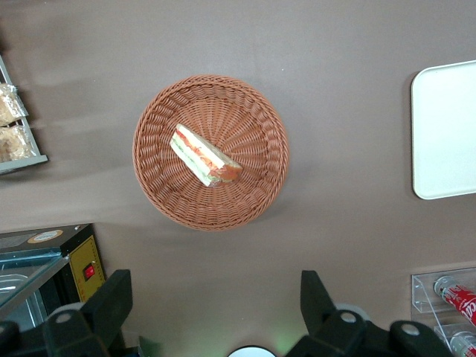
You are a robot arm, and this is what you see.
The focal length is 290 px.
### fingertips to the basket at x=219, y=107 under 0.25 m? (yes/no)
No

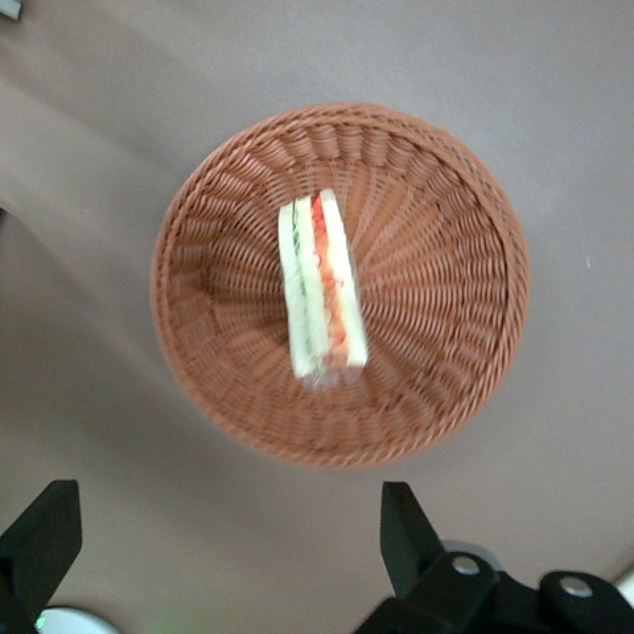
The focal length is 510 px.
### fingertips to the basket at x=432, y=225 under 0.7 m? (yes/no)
Yes

